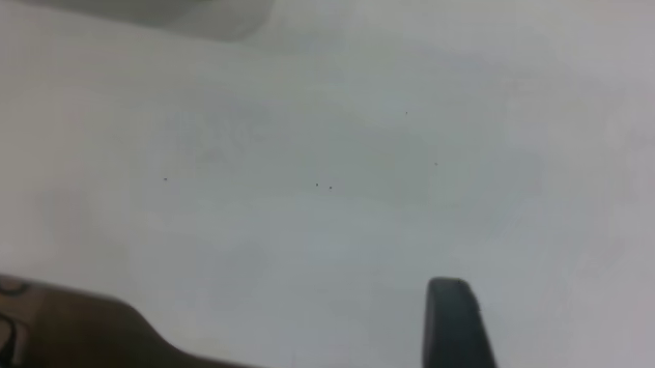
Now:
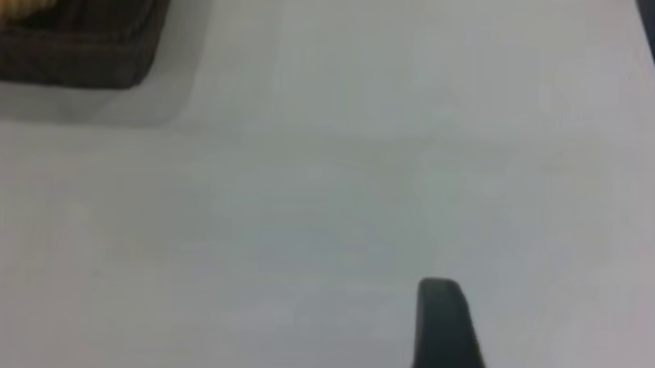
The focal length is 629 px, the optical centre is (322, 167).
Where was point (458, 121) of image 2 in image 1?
[554, 69]
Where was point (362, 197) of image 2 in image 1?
[438, 138]
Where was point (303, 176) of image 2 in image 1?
[379, 110]
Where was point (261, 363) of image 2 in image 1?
[317, 292]
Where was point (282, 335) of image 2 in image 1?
[340, 267]
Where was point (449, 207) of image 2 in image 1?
[530, 160]
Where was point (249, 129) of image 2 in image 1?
[329, 53]
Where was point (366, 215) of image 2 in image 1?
[440, 157]
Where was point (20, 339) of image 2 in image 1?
[88, 236]
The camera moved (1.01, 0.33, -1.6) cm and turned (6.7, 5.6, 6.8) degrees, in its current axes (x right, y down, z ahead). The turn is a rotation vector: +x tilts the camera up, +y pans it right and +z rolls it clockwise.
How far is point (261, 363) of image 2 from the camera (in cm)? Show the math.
In image 1: (317, 292)
Lens distortion: small
With the camera's turn undone = (317, 292) rotated by (-6.7, -5.6, -6.8) degrees = (274, 375)
Parallax in x = 274 − 261 = 13 px
Pixels from centre = 274 − 322 = -48 px
Depth = (focal length × move right − pixels from centre × move ahead) / parallax = (629 × 1.01 − (-48) × (-1.6)) / 13 = (635.29 − 76.8) / 13 = 558.49 / 13 = 43.0 cm
